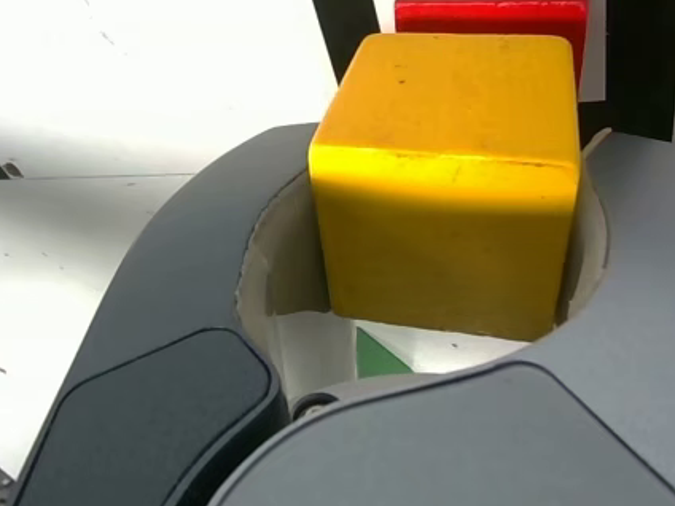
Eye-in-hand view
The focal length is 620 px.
(1) How wide does the hand have to open to take the yellow cube? (Unit: m) No need to be exact.
Solution: approx. 0.04 m
(2) Depth to the yellow cube, please. (Unit: m) No need to be exact.
Solution: approx. 0.09 m
